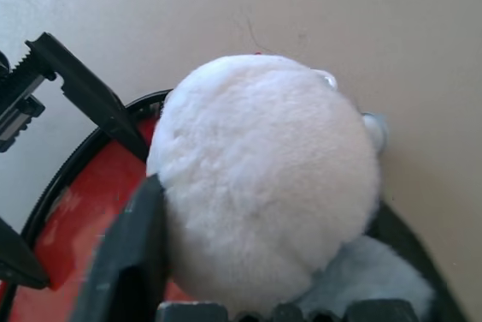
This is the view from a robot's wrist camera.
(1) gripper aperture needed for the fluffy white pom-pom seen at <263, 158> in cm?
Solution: roughly 6.2 centimetres
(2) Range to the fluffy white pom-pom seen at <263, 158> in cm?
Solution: Its depth is about 9.1 centimetres.
